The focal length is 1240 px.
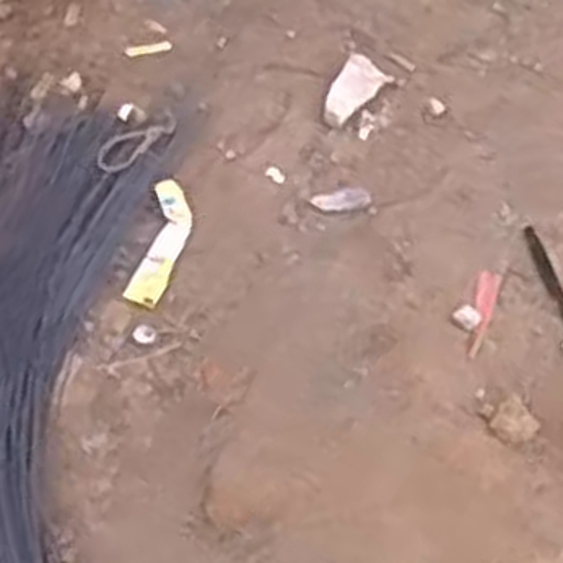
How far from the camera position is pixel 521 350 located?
843 mm

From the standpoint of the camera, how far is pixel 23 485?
0.759 metres

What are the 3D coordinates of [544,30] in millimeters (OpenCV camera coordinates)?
(218, -210, 1043)

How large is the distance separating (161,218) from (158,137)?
7.8 centimetres

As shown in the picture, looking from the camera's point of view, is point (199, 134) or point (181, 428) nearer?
point (181, 428)

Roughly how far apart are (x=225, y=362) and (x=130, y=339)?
0.216ft

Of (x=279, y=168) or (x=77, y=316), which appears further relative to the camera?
(x=279, y=168)

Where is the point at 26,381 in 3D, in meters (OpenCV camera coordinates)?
(-0.166, 0.065, 0.803)

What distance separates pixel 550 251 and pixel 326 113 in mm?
196

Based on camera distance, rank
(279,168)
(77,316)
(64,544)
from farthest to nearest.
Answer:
(279,168), (77,316), (64,544)

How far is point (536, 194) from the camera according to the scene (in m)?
0.931

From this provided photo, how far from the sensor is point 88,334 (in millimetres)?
830

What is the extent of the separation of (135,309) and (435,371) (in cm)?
20.4

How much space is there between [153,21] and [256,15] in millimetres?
86

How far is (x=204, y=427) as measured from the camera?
2.598ft

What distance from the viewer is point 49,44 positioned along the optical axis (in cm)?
100.5

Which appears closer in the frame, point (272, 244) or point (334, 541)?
point (334, 541)

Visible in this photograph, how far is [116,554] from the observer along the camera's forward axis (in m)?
0.738

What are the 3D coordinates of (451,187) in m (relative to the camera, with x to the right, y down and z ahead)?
(0.126, -0.070, 0.930)

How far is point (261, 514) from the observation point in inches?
29.61

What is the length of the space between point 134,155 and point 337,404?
9.90 inches

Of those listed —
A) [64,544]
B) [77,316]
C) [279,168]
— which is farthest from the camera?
[279,168]

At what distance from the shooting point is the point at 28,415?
0.789 metres
